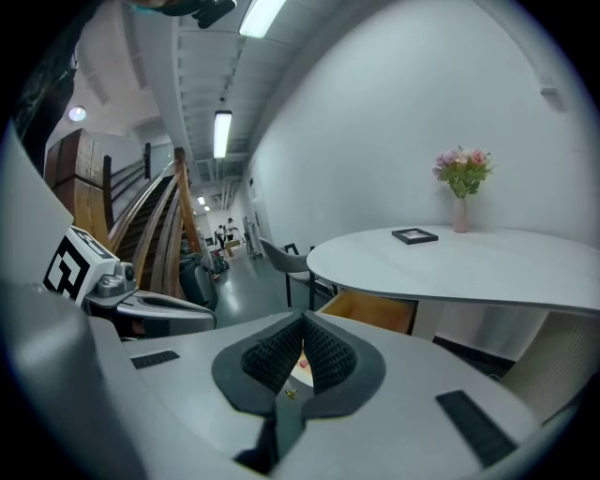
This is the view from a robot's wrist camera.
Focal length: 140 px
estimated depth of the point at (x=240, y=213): 4.194 metres
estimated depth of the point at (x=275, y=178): 1.906 metres
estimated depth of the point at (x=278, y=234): 2.321 metres
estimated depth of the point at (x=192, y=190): 3.757 metres
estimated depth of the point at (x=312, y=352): 0.085 metres
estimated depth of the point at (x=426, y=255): 0.305 metres
